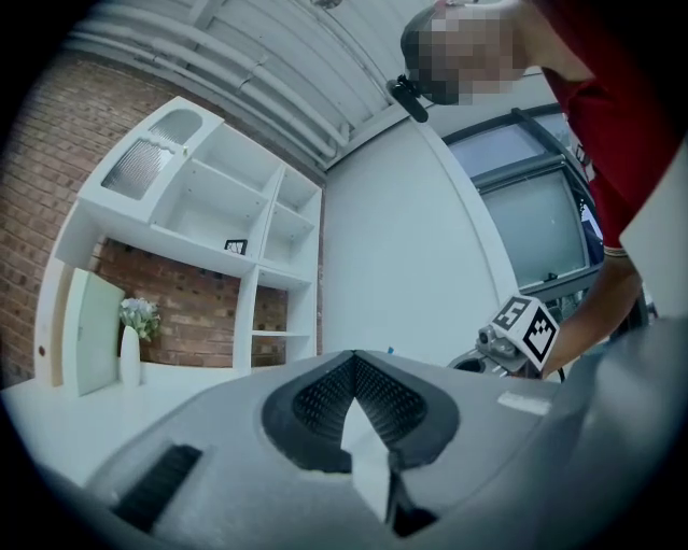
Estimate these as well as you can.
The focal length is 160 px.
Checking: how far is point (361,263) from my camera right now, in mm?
around 1047 millimetres
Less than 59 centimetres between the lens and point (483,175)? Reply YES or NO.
NO
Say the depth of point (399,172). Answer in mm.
around 1019 millimetres
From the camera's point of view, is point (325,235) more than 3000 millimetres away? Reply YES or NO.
NO
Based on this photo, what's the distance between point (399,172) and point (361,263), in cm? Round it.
around 72 centimetres
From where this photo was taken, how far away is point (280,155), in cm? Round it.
around 119 centimetres
